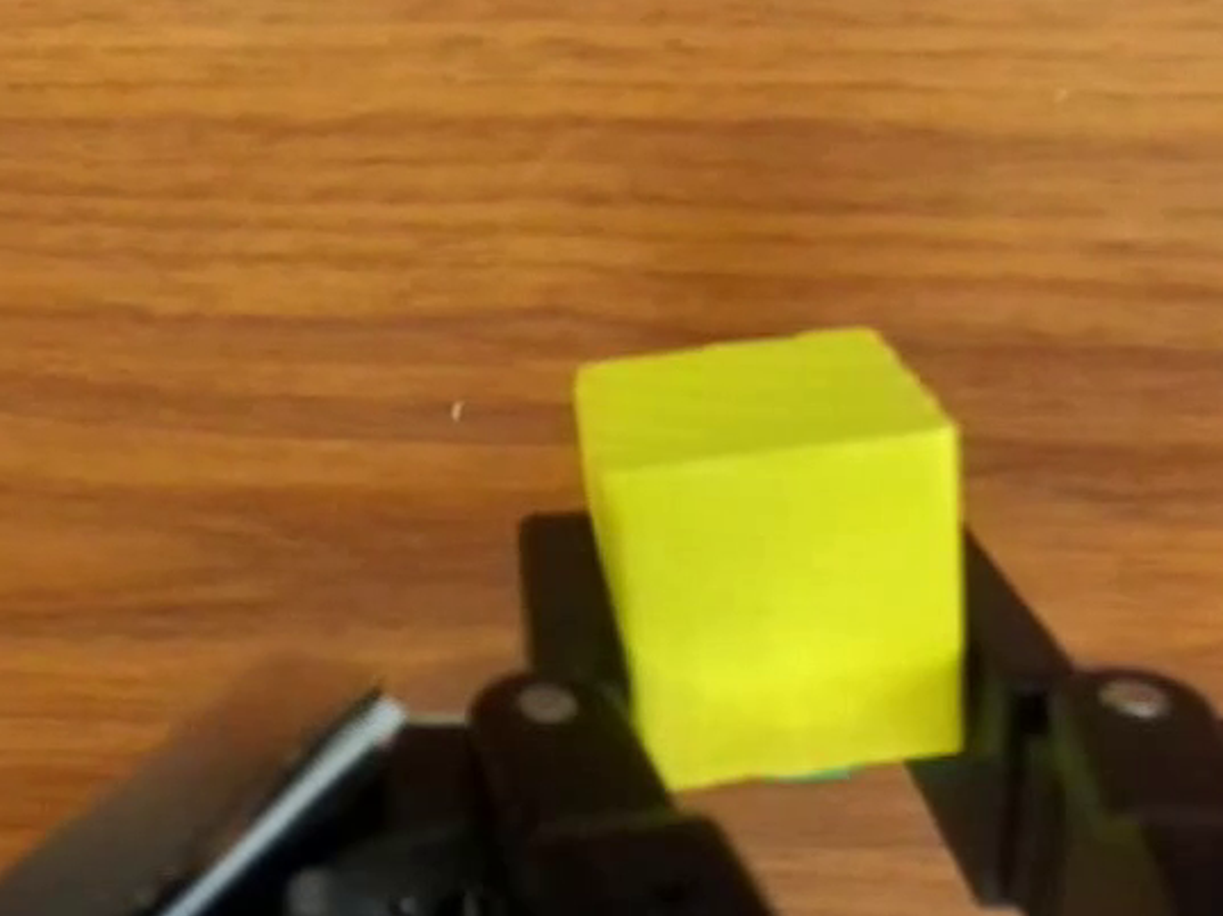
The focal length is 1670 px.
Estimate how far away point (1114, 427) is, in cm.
23.5
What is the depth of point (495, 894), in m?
0.119
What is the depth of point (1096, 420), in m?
0.235
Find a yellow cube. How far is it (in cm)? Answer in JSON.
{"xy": [786, 598], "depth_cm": 14.3}
